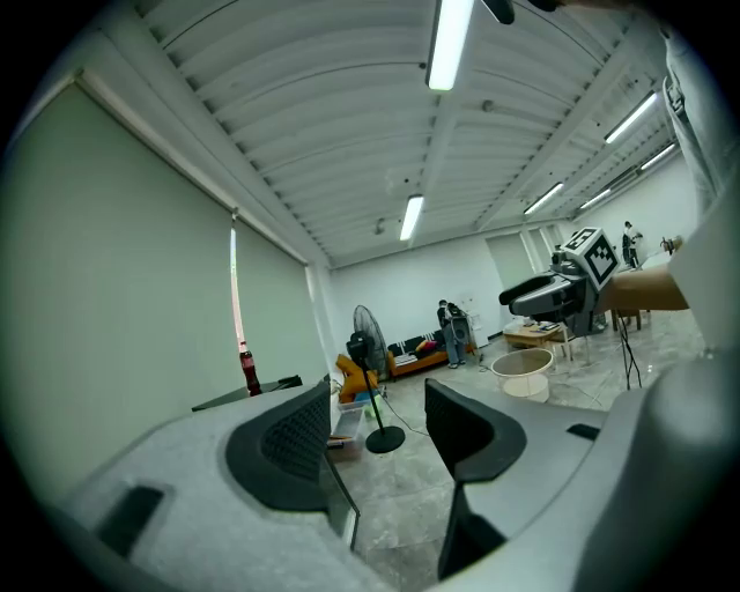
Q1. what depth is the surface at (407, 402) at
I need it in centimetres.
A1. 219.4 cm

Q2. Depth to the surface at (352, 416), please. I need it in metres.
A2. 1.901 m

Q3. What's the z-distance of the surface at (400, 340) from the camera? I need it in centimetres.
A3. 374.8 cm

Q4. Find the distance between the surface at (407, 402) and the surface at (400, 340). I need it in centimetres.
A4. 163.9 cm

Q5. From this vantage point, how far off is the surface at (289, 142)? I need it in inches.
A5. 46.2 in

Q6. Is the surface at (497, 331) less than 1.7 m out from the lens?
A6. no

